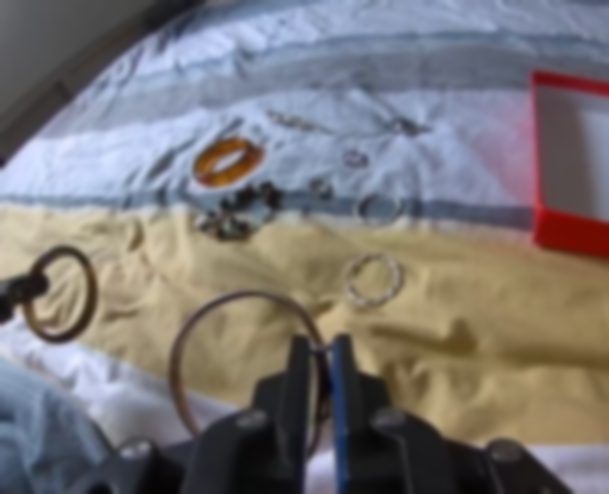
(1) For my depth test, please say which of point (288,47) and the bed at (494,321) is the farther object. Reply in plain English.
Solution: Farther: point (288,47)
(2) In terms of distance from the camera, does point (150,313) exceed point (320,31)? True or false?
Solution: false
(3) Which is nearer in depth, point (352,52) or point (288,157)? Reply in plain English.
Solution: Point (288,157).
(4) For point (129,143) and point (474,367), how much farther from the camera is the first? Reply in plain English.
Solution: Roughly 34.2 centimetres.
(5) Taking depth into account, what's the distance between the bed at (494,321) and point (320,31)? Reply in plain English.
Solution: Somewhere around 66.3 centimetres.
